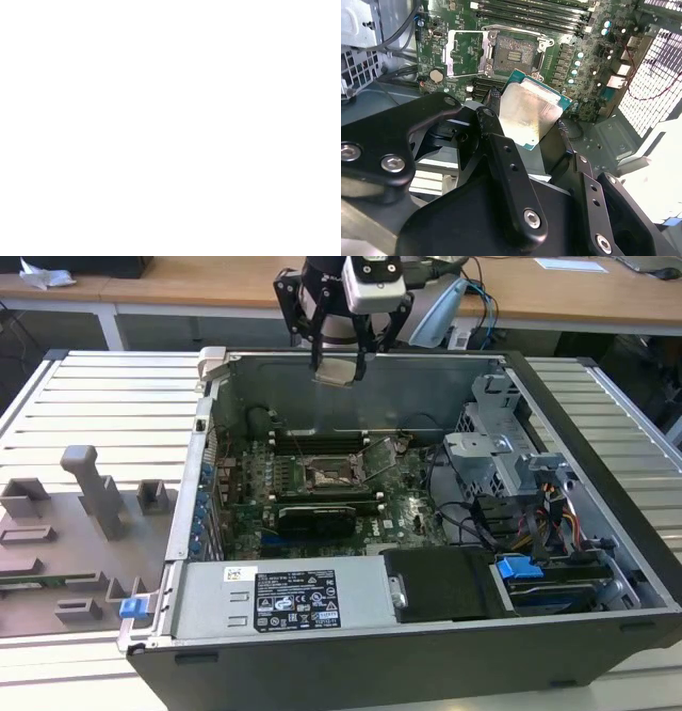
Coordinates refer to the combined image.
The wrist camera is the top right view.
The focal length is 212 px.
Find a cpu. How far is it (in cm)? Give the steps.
Pixel: (530, 115)
Opposite edges: (501, 96), (552, 126)
Apparent size = √((552 - 501)² + (126 - 96)²) = 59 px
True size ≈ 4.2 cm
Depth = focal length × true size / apparent size = 212 × 4.2 / 59 = 15.1 cm
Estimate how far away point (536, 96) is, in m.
0.136
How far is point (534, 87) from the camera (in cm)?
13.4
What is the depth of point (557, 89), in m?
0.339
